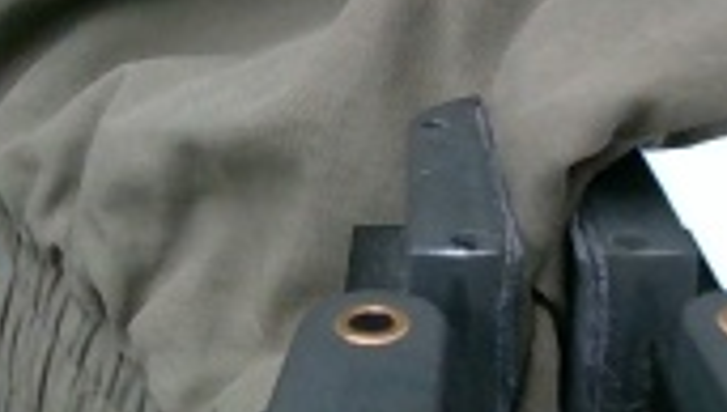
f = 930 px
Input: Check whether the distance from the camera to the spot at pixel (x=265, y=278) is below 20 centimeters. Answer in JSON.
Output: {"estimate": true}
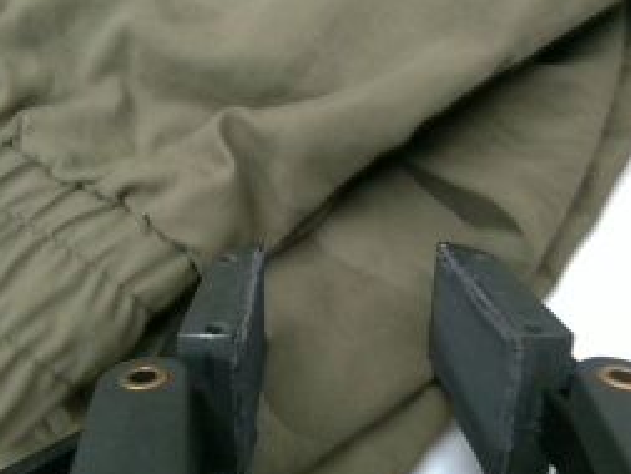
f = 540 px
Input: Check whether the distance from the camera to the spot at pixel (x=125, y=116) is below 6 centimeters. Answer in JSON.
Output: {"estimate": false}
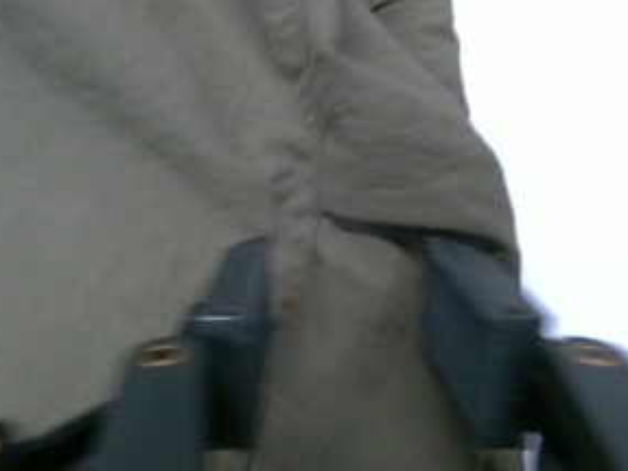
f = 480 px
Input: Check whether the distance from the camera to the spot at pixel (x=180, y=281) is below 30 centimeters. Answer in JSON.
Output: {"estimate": true}
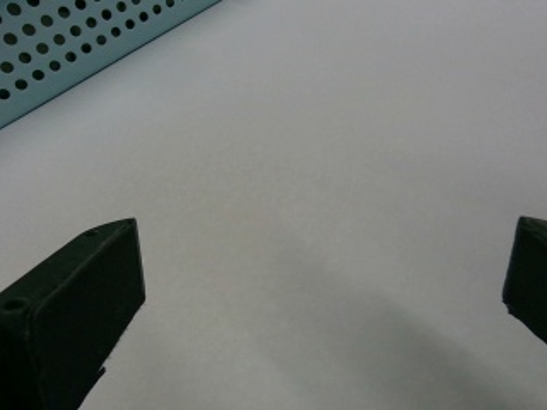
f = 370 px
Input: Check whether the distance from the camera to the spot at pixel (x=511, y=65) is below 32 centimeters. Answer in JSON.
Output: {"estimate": true}
